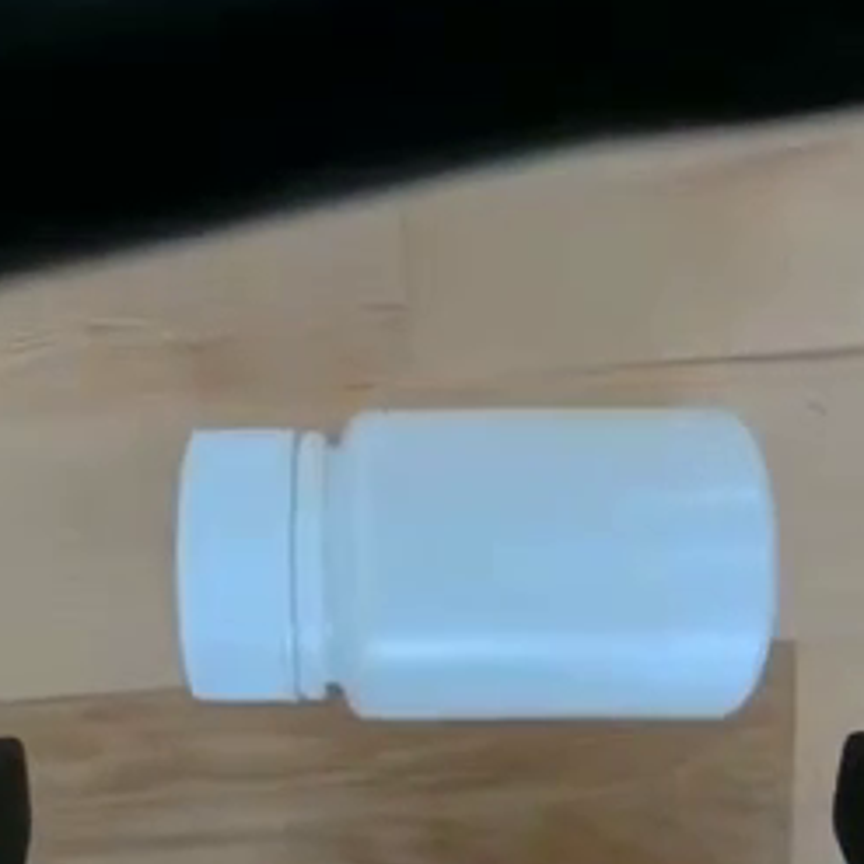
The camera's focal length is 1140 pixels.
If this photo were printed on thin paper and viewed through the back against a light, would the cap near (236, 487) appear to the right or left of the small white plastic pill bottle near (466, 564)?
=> right
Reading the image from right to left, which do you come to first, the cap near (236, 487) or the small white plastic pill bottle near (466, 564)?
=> the small white plastic pill bottle
